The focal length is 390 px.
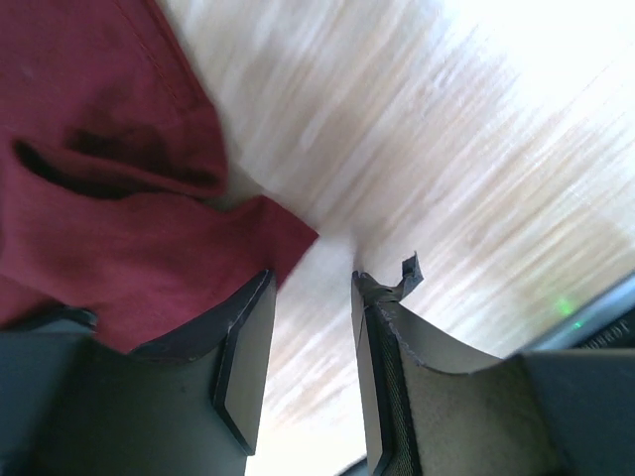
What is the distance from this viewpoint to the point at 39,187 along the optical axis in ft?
0.416

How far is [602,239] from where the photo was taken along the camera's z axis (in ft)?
0.424

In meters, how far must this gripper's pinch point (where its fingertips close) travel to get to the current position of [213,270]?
0.038

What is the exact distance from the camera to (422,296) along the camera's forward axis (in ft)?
0.489

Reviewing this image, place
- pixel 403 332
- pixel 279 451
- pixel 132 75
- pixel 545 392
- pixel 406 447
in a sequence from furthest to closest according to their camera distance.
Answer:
pixel 279 451 > pixel 132 75 > pixel 403 332 > pixel 406 447 > pixel 545 392

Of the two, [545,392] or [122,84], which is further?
[122,84]

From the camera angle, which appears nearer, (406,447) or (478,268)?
(406,447)

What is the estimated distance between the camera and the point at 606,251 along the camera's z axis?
132 mm

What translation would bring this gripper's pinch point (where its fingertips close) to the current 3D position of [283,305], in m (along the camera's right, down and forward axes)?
(-0.012, 0.010, 0.010)

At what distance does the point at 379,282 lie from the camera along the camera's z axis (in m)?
0.148

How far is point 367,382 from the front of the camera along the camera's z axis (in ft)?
0.374

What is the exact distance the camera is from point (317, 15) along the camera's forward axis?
0.105 metres

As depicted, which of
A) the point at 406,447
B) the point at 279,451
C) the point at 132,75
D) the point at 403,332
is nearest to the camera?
the point at 406,447

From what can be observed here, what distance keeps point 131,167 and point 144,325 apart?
0.074m

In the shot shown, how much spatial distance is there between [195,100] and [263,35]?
29mm

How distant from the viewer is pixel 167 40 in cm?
11.0

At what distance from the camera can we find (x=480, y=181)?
0.406 ft

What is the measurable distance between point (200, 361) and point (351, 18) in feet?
0.308

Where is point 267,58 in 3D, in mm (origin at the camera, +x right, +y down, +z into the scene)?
(-15, -52, 112)

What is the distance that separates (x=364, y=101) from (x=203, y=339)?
0.262ft

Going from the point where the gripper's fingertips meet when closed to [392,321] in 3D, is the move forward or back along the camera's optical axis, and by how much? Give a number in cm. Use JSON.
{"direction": "back", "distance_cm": 5.2}

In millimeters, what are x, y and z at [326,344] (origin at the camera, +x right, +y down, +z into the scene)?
(3, 46, 168)

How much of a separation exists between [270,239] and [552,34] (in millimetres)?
104

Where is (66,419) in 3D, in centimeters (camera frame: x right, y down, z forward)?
(-2.3, 1.7, 3.5)

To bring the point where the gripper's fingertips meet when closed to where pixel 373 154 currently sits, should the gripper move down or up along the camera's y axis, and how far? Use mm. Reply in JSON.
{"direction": "up", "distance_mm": 44}

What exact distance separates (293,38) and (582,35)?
0.252 ft

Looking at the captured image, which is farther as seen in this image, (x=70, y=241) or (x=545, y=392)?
(x=70, y=241)
